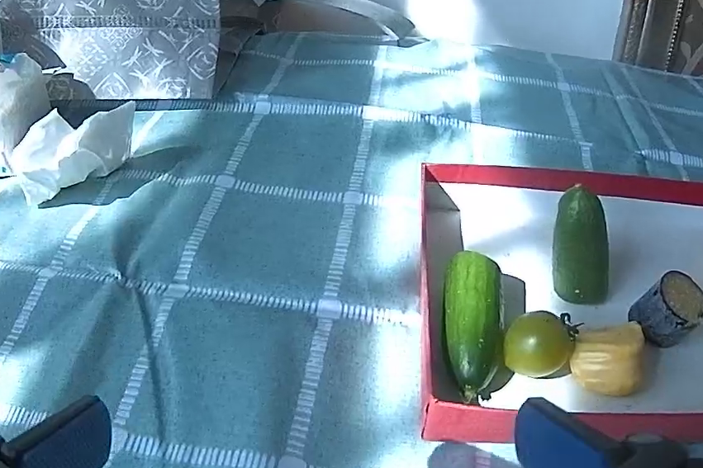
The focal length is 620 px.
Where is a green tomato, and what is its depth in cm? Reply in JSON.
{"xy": [537, 344], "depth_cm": 28.5}
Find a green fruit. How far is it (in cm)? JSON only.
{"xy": [582, 229], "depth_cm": 31.2}
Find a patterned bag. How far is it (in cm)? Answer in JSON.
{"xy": [137, 30], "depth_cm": 49.5}
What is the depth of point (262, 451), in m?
0.273
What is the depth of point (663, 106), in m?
0.536
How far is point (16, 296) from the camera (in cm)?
35.2
